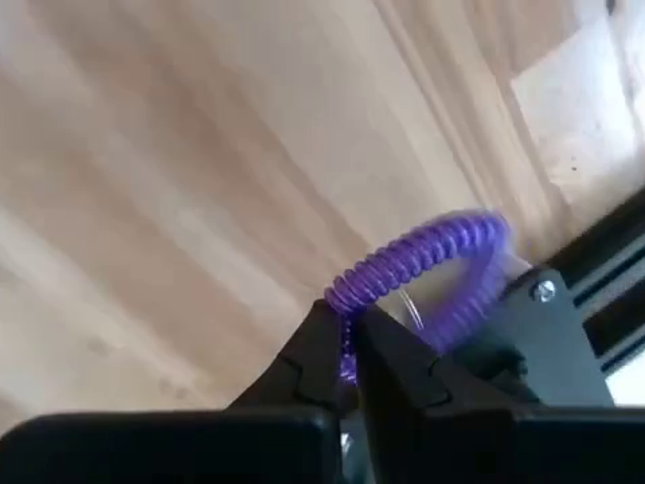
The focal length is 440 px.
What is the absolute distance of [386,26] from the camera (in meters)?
0.146

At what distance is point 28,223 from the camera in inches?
5.37

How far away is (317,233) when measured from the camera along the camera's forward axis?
0.557 feet

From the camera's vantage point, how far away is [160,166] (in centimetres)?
14.2

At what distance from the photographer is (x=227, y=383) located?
0.610 feet

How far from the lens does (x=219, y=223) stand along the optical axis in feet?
0.512

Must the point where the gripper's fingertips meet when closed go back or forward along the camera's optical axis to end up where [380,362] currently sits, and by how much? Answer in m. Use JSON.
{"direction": "back", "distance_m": 0.035}

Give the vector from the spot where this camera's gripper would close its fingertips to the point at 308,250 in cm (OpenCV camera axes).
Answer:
(-1.3, -1.5, 6.2)

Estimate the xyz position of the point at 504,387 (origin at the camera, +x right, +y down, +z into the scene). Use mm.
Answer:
(80, 64, 192)

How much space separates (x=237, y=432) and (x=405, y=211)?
0.499 feet

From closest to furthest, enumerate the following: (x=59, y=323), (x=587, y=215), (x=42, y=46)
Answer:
(x=42, y=46) → (x=59, y=323) → (x=587, y=215)

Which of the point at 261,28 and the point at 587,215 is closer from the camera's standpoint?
the point at 261,28

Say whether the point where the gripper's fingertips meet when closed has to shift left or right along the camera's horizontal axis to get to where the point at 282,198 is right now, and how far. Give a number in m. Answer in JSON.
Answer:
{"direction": "left", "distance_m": 0.022}

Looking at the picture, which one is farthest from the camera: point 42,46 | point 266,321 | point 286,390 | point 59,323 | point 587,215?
point 587,215

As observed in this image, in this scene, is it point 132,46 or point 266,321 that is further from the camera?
point 266,321

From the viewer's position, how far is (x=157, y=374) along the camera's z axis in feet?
0.569

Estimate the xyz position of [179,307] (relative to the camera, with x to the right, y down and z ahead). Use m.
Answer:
(-0.055, 0.025, 0.164)

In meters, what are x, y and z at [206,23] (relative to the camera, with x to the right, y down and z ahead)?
(-0.035, -0.066, 0.130)

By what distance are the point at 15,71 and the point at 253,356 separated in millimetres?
130

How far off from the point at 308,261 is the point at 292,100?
6.2 centimetres

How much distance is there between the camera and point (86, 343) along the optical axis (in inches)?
6.25

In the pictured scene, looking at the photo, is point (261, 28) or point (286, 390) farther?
point (261, 28)

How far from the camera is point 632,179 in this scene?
20.9 cm

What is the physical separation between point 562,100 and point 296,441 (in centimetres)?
19.1

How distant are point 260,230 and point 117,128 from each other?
0.193ft

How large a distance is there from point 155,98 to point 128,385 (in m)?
0.112

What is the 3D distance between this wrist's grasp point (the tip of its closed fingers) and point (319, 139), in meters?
0.072
